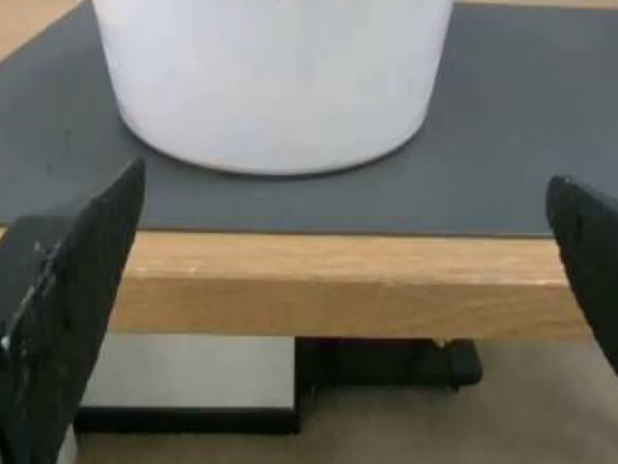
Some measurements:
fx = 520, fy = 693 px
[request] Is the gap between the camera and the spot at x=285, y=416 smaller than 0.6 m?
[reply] No
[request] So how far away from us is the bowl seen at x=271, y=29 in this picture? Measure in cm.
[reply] 22.7 cm
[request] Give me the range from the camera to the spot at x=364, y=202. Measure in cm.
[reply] 26.1 cm
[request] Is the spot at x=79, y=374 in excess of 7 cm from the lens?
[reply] Yes
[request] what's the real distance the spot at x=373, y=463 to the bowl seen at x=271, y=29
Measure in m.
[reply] 0.998 m
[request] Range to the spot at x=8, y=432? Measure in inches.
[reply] 3.1 in
